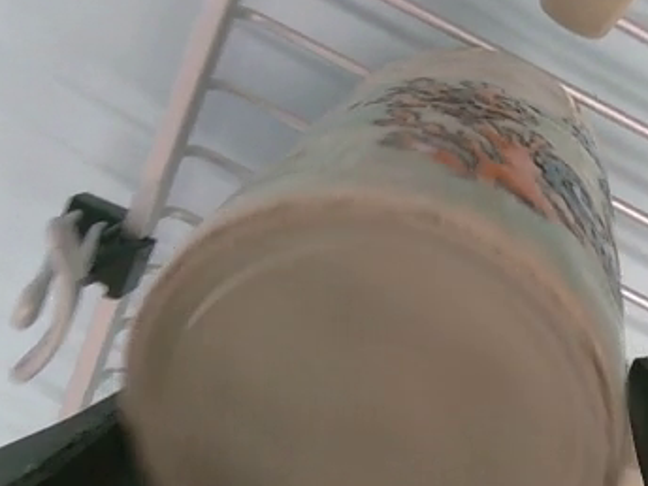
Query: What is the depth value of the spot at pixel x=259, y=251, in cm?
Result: 9.8cm
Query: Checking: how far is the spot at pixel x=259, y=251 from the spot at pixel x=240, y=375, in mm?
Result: 19mm
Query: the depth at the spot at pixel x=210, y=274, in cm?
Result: 10.1cm
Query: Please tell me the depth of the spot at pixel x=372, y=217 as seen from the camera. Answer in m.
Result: 0.092m
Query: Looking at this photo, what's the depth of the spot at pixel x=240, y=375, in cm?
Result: 10.5cm
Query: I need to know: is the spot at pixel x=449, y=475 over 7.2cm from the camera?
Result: Yep
